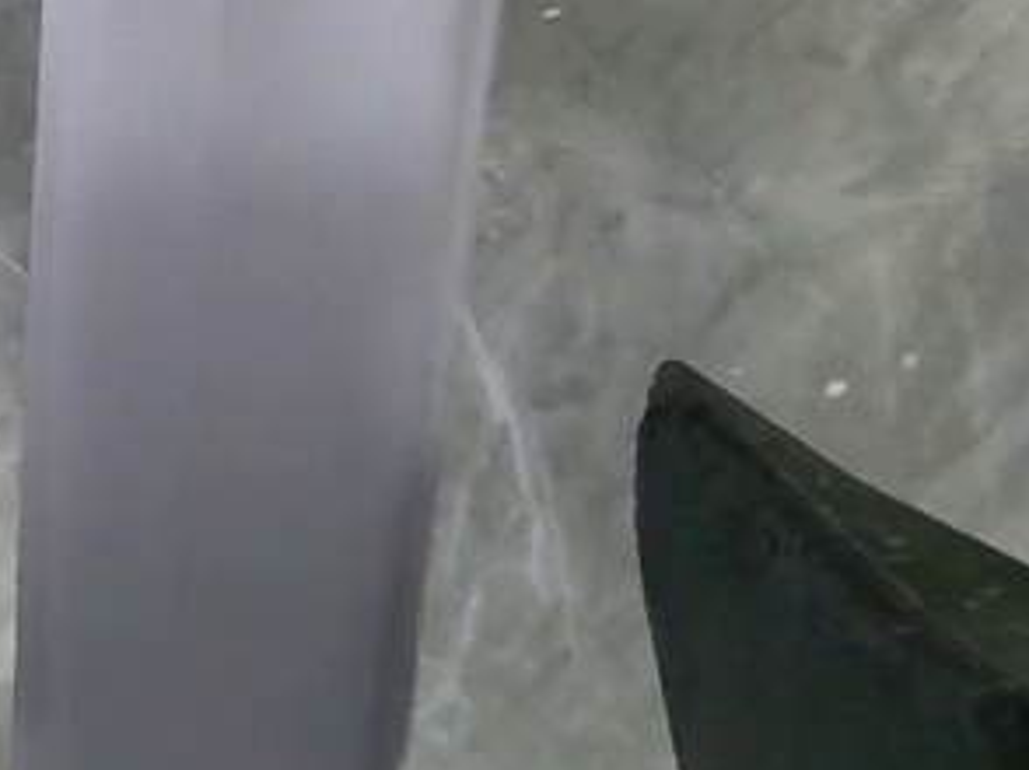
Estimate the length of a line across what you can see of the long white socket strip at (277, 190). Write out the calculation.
Real size ≈ 2.9 cm
Edges: (39, 179), (469, 200)
Apparent size = √((469 - 39)² + (200 - 179)²) = 431 px
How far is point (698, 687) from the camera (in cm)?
12.1
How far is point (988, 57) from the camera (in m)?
0.194
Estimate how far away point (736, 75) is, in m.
0.190
